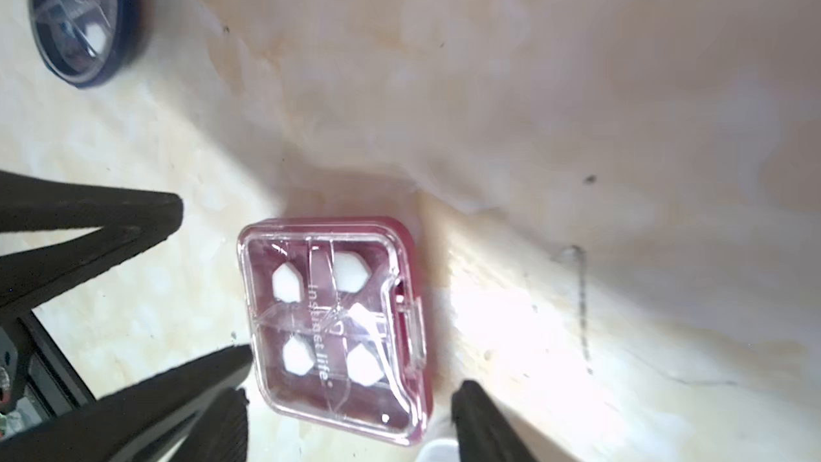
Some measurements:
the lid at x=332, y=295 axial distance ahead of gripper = 0.058 meters
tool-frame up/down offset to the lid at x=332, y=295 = down 0.020 meters
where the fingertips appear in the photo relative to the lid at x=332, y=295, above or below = below
